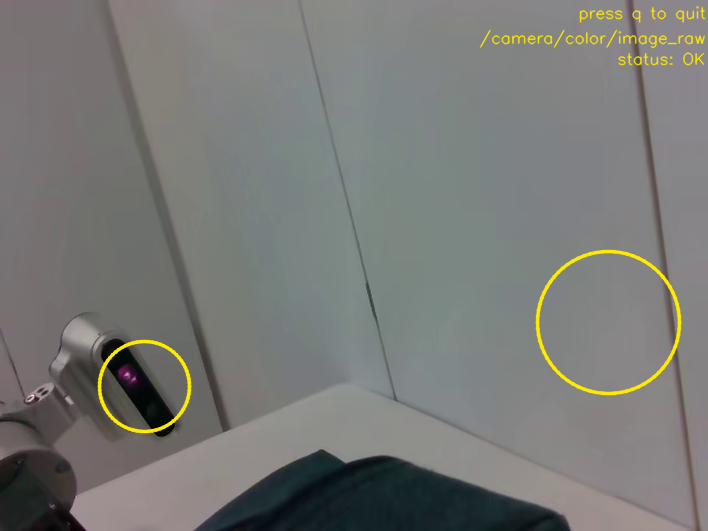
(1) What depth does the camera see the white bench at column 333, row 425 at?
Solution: 0.796 meters.
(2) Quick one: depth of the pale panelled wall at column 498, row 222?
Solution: 0.563 meters.
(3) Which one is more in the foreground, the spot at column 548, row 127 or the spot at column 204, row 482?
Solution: The spot at column 548, row 127.
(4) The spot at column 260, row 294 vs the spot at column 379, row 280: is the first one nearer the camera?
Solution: Nope.
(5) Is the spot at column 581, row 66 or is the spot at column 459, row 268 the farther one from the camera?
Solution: The spot at column 459, row 268.
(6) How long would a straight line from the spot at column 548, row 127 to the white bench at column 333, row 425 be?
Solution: 0.454 meters.
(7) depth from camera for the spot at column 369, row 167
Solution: 0.695 meters.
